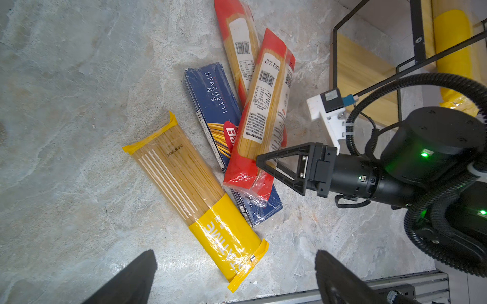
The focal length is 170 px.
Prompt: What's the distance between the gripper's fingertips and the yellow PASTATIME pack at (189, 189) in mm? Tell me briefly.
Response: Roughly 182 mm.

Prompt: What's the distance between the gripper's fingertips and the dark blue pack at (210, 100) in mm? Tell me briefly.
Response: Roughly 237 mm.

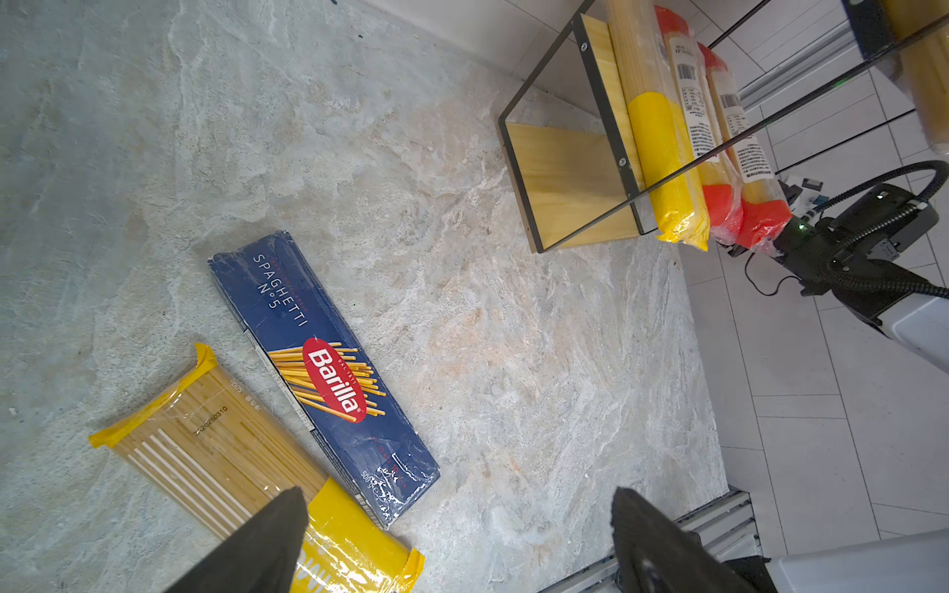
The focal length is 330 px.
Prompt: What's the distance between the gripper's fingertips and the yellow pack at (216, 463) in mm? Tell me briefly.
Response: Roughly 258 mm.

